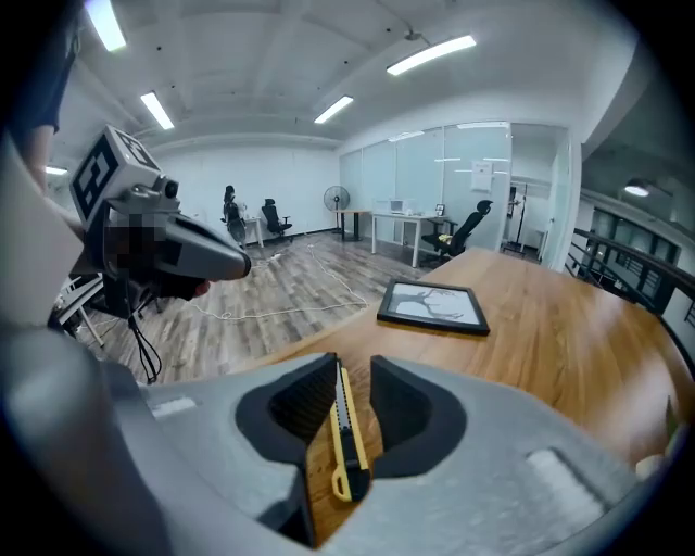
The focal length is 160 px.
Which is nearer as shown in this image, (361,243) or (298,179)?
(361,243)

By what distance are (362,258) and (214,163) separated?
4496 millimetres

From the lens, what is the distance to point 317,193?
479.7 cm

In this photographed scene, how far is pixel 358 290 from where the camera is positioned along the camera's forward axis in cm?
192.9

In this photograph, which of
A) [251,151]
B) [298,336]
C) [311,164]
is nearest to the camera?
[298,336]

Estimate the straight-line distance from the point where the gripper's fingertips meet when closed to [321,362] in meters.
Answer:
0.020

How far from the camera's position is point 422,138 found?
253.3 centimetres

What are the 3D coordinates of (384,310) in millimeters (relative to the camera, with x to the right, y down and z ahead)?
(65, 69, 304)

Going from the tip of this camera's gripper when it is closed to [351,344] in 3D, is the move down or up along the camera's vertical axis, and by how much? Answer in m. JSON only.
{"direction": "down", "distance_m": 0.061}

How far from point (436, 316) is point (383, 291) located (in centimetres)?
162.3

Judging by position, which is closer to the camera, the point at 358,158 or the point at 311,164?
the point at 358,158

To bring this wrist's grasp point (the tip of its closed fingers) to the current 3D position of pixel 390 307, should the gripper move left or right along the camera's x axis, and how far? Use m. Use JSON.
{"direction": "right", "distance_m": 0.085}

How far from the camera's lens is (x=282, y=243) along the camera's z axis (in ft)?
13.654

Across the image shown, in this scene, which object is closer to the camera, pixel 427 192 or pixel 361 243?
pixel 427 192

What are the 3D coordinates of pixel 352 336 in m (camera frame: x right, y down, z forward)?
(0.003, 0.106, 0.268)

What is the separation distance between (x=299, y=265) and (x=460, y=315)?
269.3cm

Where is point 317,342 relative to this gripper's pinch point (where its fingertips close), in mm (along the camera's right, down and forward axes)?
(-48, 61, 150)

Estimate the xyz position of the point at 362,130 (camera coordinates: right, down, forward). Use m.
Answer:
(0.309, -3.867, 3.573)

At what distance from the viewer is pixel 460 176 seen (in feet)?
7.552

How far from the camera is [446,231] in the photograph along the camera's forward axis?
9.064 feet

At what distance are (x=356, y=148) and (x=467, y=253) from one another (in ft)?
15.677

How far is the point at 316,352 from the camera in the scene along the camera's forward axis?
239 mm

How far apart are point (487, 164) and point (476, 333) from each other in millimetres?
3221

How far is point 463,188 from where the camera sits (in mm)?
2349

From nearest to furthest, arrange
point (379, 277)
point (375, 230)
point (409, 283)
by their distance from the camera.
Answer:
point (409, 283) → point (379, 277) → point (375, 230)

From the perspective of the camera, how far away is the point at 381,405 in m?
0.084

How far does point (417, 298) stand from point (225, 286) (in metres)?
2.663
